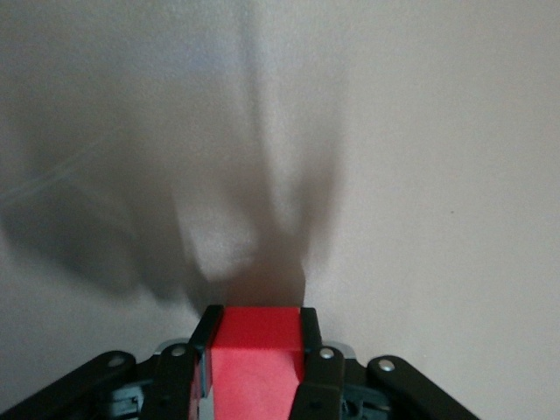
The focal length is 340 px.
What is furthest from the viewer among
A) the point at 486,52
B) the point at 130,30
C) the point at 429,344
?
the point at 429,344

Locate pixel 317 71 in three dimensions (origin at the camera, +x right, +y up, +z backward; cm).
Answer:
(1.3, 5.4, -12.9)

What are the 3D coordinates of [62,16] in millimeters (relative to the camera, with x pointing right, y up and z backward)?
(-72, 65, -110)

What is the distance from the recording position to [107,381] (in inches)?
3.96

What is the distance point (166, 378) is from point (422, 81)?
14.2 centimetres

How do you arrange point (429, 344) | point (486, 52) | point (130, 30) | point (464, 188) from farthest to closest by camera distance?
point (429, 344) > point (464, 188) > point (486, 52) > point (130, 30)

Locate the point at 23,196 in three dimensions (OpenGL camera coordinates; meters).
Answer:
(-0.100, 0.007, -0.129)

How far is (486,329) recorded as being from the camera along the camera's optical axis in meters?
0.197

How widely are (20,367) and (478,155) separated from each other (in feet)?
0.764

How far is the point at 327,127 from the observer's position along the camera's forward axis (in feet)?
0.453

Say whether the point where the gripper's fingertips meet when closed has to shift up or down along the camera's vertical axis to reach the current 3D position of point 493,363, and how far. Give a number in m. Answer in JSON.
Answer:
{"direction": "down", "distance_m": 0.031}

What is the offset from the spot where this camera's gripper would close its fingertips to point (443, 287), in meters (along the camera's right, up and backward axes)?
(0.096, 0.023, -0.016)

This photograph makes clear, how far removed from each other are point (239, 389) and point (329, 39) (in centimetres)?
13.5

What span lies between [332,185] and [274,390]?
0.085m

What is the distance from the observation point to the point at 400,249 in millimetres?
166

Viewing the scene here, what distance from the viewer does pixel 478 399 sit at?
0.221m

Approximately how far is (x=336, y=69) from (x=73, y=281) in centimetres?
14.1

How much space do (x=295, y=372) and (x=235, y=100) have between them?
0.340 ft

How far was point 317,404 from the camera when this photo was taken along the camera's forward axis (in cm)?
8.6

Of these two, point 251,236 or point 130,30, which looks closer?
point 130,30

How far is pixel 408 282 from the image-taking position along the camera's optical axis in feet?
0.573

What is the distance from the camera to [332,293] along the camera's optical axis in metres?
0.170

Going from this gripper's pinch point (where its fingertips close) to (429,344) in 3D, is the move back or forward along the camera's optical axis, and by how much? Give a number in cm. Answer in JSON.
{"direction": "forward", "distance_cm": 3.0}

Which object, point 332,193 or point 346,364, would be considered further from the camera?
point 332,193

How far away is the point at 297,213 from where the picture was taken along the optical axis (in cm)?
15.0

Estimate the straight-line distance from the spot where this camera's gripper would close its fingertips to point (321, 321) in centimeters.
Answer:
3.3
